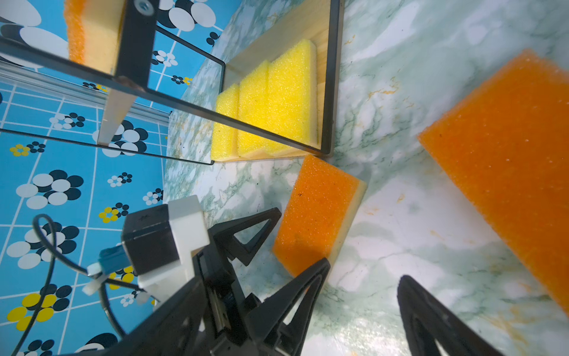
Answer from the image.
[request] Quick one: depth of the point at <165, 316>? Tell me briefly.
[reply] The depth of the point at <165, 316> is 71 mm.
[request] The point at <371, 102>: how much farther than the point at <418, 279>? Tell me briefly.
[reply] The front-to-back separation from the point at <418, 279> back to the point at <371, 102> is 44 mm.
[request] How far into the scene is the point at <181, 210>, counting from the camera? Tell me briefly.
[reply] The point at <181, 210> sits 136 mm from the camera.
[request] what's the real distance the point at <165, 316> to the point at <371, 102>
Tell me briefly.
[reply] The point at <371, 102> lies at a distance from the point at <165, 316> of about 202 mm.
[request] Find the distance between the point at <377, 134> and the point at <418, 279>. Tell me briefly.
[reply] Measured in 3D, the distance from the point at <377, 134> to the point at <418, 279> is 114 mm.
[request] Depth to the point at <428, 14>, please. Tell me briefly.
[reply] The camera sees the point at <428, 14> at a depth of 166 mm.
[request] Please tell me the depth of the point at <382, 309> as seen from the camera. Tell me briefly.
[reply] The point at <382, 309> has a depth from the camera of 163 mm.
